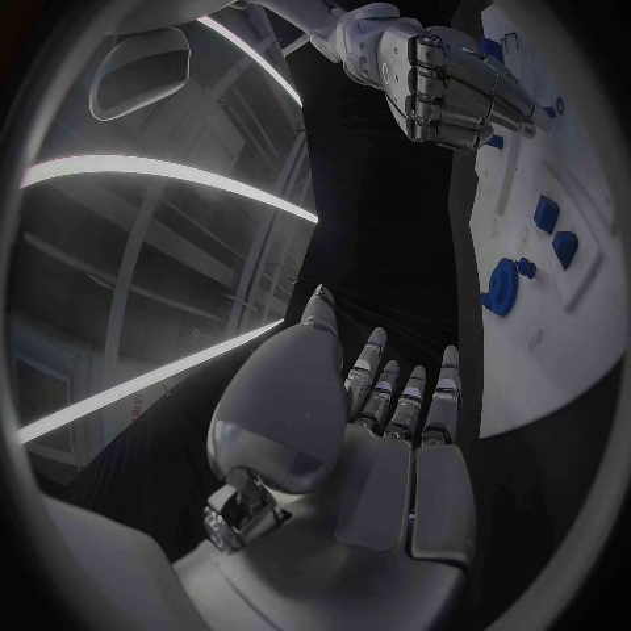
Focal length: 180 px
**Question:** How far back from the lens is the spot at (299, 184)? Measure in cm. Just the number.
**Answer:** 270.8

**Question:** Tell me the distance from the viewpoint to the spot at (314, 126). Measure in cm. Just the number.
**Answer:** 108.5

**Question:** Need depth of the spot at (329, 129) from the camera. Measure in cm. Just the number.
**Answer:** 106.1

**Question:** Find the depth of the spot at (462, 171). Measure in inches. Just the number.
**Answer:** 13.7

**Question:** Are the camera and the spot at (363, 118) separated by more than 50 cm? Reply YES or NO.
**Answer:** YES

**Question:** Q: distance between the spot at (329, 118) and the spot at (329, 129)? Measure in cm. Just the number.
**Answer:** 6.8

